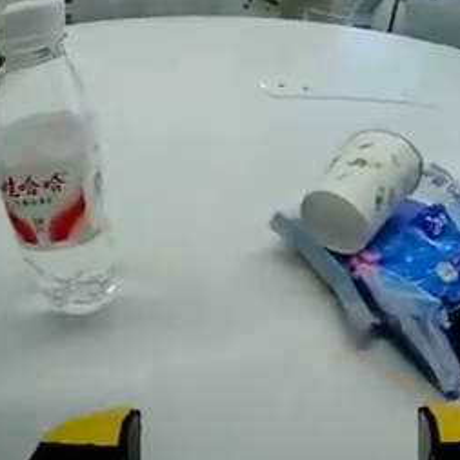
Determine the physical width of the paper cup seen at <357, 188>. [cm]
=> About 5.1 centimeters.
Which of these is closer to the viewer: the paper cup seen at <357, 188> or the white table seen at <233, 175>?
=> The paper cup, it seems.
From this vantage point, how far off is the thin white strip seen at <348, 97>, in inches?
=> Depth: 21.0 inches.
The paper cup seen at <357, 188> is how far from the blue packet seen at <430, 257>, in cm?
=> Just about 8.3 centimeters.
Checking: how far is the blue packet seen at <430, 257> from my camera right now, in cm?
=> Estimated at 26.9 centimeters.
